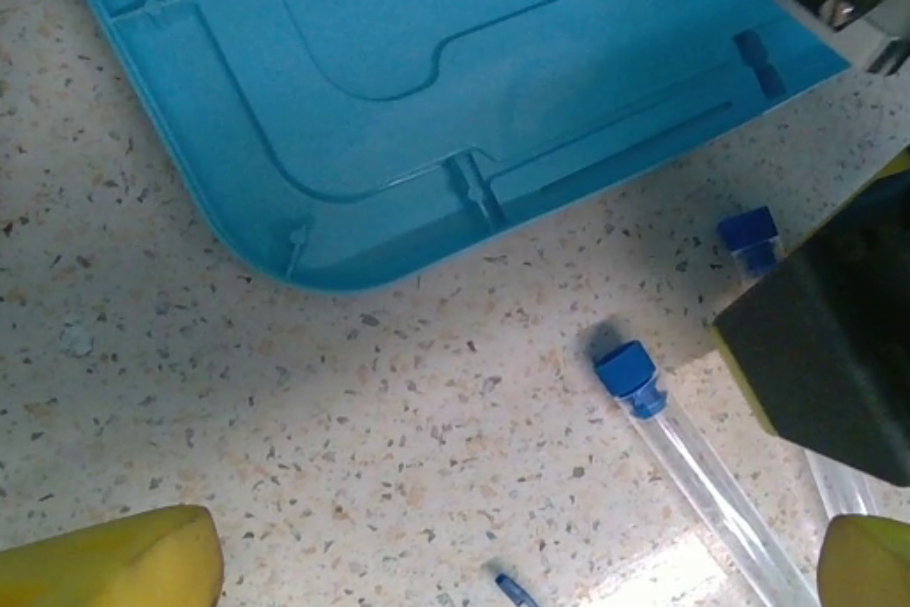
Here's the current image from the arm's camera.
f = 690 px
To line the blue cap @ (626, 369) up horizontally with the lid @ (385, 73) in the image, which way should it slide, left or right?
left
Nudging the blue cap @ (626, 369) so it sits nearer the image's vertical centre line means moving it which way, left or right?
left
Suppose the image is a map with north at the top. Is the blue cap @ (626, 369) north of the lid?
no
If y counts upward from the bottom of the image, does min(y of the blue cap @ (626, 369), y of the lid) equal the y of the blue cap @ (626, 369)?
yes
